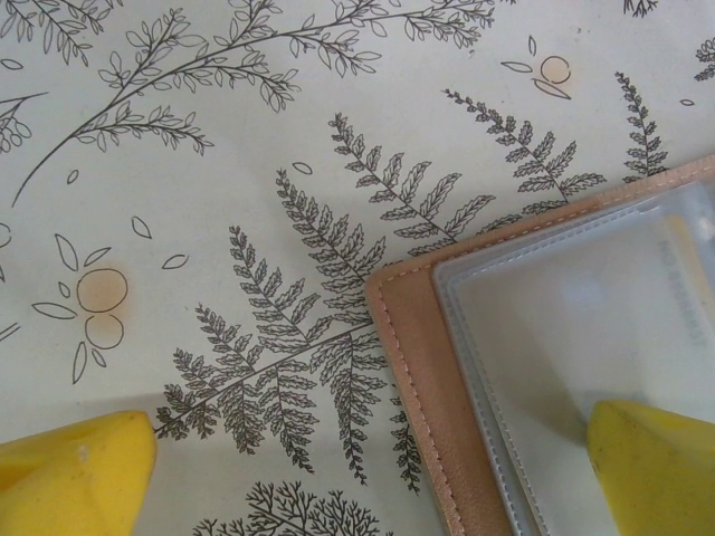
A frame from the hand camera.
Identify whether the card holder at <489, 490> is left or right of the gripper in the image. Right.
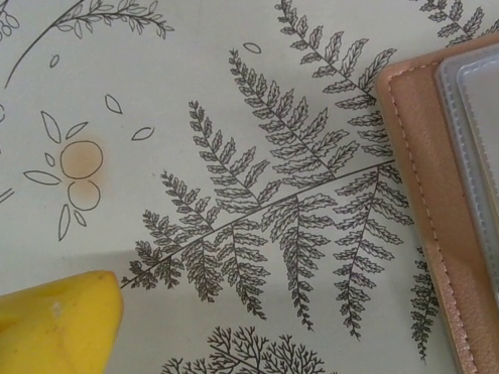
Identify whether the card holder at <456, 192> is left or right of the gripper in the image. Right.
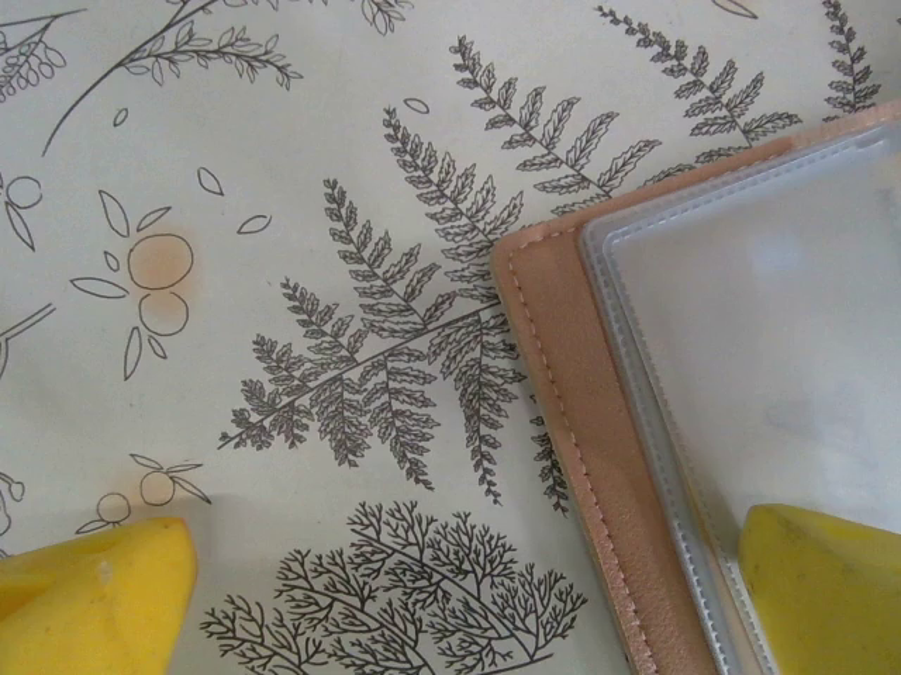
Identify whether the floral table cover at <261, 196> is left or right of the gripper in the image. Left.
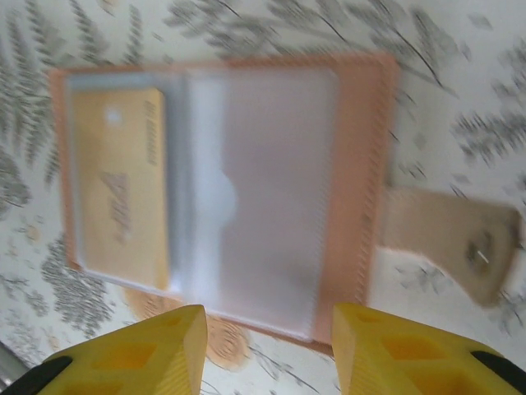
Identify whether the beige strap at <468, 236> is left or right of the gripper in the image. Right.
